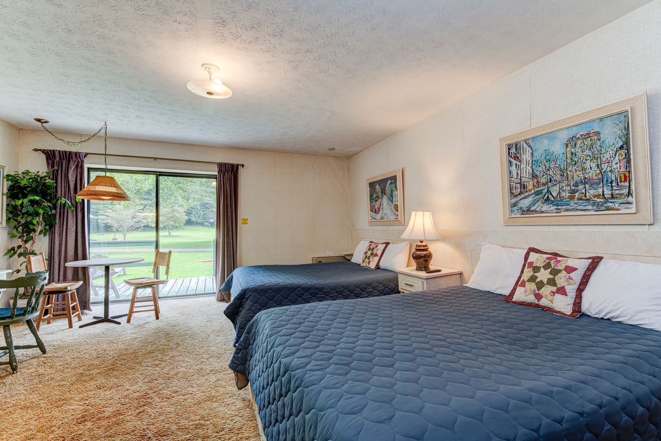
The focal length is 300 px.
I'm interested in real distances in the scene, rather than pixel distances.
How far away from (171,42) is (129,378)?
258 cm

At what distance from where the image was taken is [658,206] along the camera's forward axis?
5.88ft

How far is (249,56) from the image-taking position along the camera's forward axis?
2342 millimetres

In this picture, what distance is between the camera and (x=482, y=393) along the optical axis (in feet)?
3.24

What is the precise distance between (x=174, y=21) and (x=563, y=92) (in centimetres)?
281

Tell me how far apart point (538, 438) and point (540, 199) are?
2043 millimetres

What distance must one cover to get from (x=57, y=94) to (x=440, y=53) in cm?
364

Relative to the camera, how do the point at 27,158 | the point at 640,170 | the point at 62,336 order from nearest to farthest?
1. the point at 640,170
2. the point at 62,336
3. the point at 27,158

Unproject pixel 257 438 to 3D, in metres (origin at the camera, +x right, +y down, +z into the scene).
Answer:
(-0.42, 1.26, 1.73)

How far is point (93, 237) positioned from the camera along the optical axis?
4551mm

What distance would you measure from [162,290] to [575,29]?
5.92m

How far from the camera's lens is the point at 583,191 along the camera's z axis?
7.00 feet

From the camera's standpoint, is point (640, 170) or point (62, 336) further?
point (62, 336)

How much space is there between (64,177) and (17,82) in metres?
1.74

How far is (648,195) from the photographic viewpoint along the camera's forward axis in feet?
5.95

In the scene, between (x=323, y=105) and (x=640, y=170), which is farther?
(x=323, y=105)

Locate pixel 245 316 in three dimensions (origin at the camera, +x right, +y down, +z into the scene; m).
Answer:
(-0.77, 0.87, 2.69)

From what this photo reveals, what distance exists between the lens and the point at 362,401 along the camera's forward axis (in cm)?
97

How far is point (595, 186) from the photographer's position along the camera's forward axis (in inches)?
81.1

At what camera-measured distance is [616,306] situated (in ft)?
5.51

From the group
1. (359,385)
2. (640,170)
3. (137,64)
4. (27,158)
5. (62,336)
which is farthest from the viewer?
(27,158)

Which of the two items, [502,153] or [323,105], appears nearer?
[502,153]

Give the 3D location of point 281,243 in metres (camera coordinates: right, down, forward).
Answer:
(-0.88, 0.41, 5.31)
